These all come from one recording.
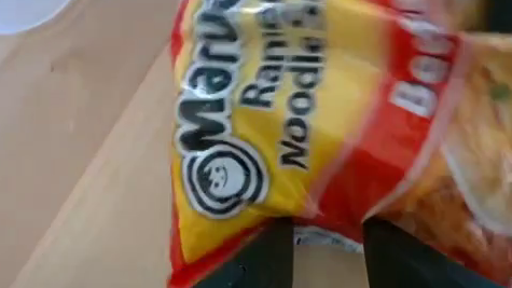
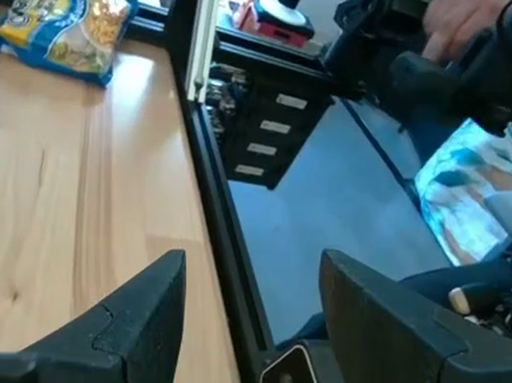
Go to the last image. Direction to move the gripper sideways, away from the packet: right.
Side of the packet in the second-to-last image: right.
